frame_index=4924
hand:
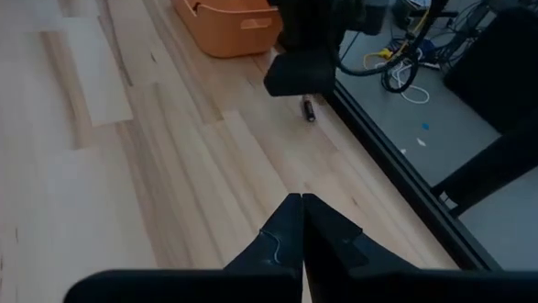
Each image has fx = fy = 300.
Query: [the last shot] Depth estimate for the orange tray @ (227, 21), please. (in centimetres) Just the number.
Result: 36.5
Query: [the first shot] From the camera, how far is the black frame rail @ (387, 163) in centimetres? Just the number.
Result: 36.4
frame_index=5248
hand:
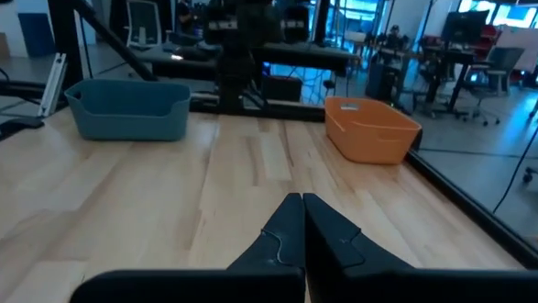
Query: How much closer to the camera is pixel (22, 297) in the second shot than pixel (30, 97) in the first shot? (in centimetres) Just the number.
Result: 7.5
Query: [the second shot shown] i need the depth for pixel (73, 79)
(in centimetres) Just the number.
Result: 67.1
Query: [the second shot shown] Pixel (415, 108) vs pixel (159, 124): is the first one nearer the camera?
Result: No.
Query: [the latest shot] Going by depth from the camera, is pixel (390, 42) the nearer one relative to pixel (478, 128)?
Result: No.
